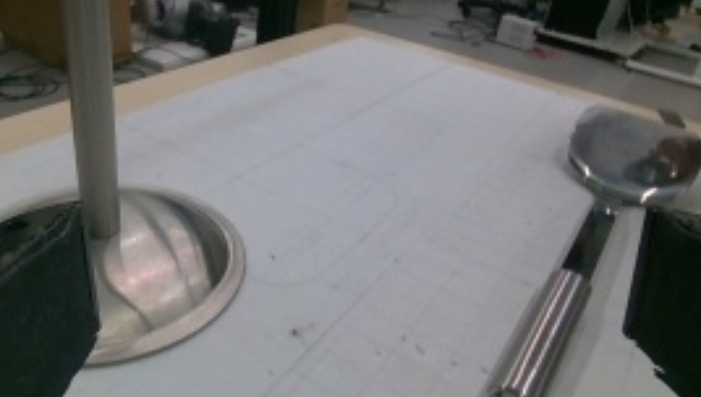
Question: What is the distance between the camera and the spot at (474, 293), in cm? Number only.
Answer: 31.8

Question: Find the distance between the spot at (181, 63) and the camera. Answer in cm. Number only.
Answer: 228.4

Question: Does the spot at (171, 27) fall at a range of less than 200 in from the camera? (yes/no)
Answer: yes

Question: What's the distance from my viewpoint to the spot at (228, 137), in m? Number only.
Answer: 0.448

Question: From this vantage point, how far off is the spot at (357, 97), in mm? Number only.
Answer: 577

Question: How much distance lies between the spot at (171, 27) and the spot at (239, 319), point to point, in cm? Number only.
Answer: 247.0

